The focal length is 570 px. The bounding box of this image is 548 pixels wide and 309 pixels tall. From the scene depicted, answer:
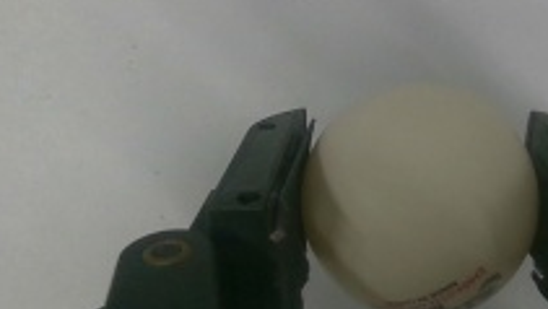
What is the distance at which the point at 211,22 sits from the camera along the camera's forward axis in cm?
15.1

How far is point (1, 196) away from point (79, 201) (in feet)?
0.058

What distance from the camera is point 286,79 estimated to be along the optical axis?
0.148m

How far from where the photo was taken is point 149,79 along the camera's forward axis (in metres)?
0.149

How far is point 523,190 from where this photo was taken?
72mm

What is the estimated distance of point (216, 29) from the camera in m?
0.151

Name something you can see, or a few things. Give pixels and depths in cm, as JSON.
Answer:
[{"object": "cream-white ball", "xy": [416, 206], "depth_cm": 6.8}]

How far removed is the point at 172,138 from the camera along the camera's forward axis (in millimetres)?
146

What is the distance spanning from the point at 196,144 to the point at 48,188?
0.118ft

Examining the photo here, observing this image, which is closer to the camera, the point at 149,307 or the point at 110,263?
the point at 149,307

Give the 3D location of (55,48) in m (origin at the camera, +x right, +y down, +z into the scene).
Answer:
(-0.054, -0.027, 0.150)

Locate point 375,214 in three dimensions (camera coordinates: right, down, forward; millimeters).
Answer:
(13, 7, 69)

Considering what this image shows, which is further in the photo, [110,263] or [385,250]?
[110,263]

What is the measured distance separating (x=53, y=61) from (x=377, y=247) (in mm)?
111

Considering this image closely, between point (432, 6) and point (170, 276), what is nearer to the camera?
point (170, 276)

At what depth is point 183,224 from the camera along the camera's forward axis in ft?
0.470

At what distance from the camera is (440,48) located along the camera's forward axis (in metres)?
0.149

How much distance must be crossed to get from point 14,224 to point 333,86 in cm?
8.3
